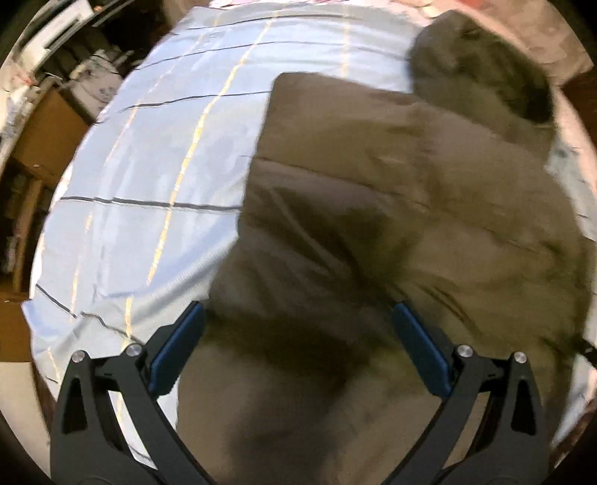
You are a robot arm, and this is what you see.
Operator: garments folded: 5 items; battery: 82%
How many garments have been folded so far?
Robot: 5 items
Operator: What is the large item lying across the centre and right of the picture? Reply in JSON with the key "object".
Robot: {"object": "olive-brown padded jacket"}
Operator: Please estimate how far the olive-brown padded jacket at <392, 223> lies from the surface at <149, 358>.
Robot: 0.149m or so.
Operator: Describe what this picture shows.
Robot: A gripper with two black jaws and blue pads is held over an olive-brown padded garment spread on a bed with a pale blue sheet patterned with dark and yellow lines.
